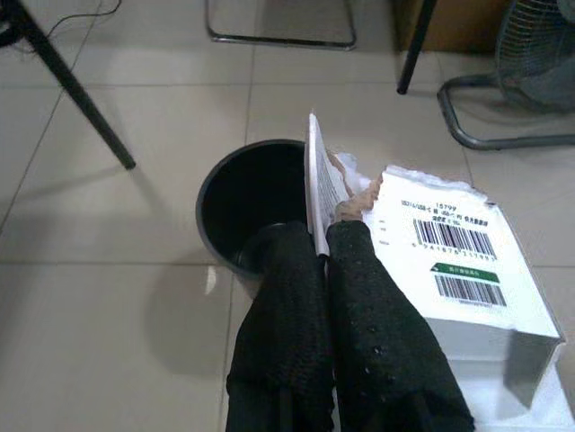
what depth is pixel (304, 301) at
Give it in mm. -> 64 mm
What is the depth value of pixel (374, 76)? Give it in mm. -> 1011 mm
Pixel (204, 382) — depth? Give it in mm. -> 663 mm
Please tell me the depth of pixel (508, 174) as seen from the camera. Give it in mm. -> 877 mm
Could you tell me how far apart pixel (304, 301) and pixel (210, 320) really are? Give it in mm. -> 696 mm
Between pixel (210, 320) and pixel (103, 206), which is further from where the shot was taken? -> Pixel (103, 206)
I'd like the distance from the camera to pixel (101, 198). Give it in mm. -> 850 mm
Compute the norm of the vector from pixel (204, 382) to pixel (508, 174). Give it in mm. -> 829 mm
